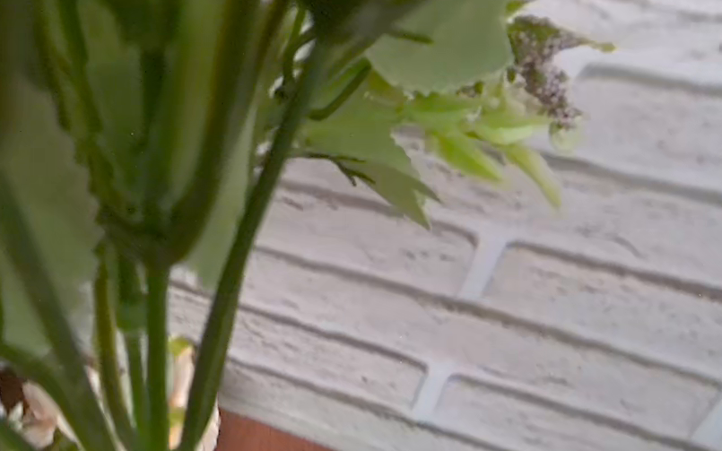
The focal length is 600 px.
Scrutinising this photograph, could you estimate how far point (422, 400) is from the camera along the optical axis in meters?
0.433

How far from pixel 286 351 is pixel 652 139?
23.3cm

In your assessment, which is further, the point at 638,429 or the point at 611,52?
the point at 638,429

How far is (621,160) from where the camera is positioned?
13.84 inches

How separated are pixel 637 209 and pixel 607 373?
99mm

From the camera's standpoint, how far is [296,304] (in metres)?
0.412

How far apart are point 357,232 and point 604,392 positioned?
0.552ft

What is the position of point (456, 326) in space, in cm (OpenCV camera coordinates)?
(5.3, 6.0, 40.6)

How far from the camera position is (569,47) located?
32.6 centimetres

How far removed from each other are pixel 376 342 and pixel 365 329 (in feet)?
0.036

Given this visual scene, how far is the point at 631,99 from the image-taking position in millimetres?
338

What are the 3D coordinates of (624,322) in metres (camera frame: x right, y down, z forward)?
(0.135, 0.052, 0.391)

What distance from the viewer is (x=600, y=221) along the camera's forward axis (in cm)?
36.6

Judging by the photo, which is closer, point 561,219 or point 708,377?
point 561,219

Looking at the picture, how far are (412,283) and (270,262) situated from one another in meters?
0.088

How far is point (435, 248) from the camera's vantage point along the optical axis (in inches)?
15.11

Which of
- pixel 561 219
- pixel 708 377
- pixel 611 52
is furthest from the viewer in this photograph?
pixel 708 377

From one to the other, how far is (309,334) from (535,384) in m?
0.138

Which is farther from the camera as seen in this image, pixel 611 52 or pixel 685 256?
pixel 685 256

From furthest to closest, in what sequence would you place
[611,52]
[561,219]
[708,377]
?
[708,377], [561,219], [611,52]

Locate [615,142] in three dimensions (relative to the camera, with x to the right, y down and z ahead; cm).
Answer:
(11.3, -3.6, 34.7)

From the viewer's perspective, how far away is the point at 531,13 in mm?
323

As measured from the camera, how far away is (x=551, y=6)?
32.3 centimetres
